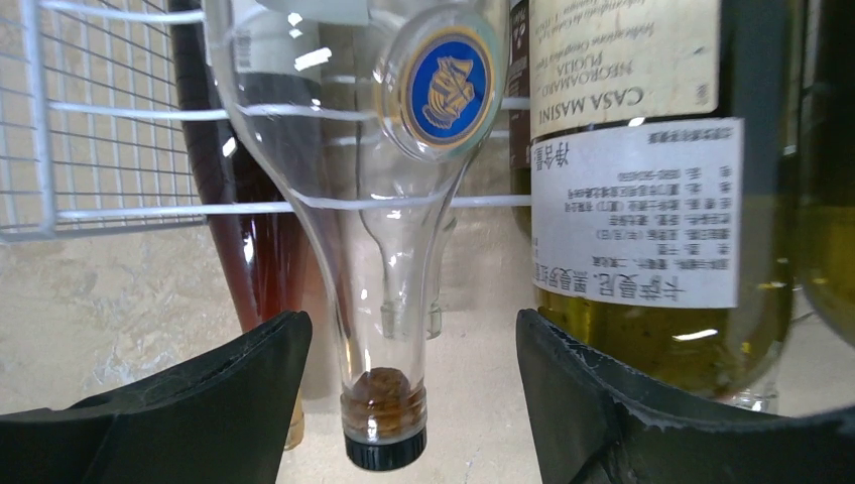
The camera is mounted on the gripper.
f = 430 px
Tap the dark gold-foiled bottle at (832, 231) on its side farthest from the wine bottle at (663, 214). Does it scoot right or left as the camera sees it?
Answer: left
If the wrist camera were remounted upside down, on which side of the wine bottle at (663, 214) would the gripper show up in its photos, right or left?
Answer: right
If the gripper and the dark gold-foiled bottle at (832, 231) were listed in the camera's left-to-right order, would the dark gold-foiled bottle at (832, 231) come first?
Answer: no
